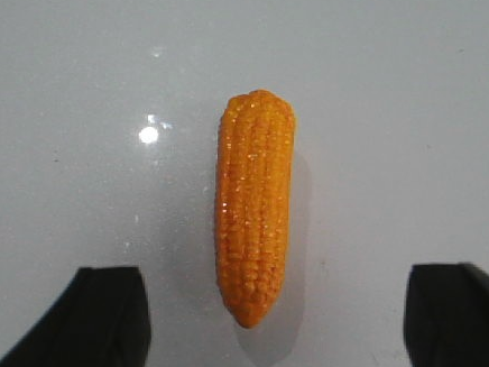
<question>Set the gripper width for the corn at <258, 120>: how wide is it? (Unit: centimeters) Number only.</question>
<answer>4.0</answer>
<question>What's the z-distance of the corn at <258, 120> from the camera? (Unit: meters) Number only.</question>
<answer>0.316</answer>
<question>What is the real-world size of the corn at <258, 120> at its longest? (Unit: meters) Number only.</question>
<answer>0.135</answer>
